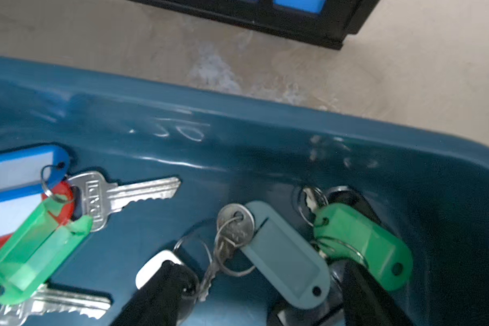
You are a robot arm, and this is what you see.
the green tag at pixel <342, 224> approach depth from the gripper tips (centimetres): 2.8
measured fingertip distance to the key at pixel <50, 299> (centimetres): 9.8
required lateral move for the green tag at pixel <342, 224>: right
